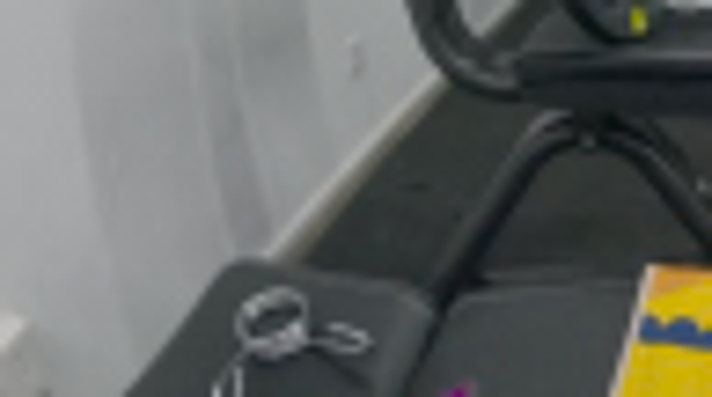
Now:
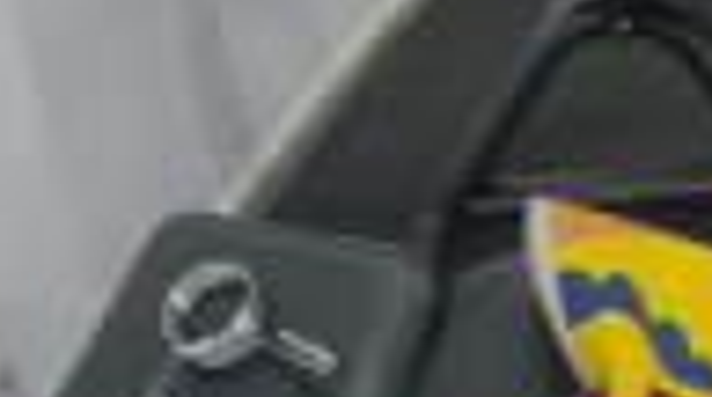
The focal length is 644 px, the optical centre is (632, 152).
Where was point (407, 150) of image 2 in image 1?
[404, 248]
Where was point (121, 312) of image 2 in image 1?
[195, 321]
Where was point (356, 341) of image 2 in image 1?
[378, 341]
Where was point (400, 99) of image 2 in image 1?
[398, 202]
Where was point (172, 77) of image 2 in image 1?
[202, 166]
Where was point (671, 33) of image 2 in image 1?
[629, 146]
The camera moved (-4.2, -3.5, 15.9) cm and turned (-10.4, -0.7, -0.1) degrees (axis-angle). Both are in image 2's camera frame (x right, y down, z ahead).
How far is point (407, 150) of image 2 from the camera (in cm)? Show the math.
Same point in image 1: (404, 248)
Lens distortion: too large to triangulate
Depth: about 130.4 cm
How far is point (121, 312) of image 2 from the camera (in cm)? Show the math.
Same point in image 1: (195, 321)
Lens distortion: too large to triangulate
Depth: about 27.7 cm
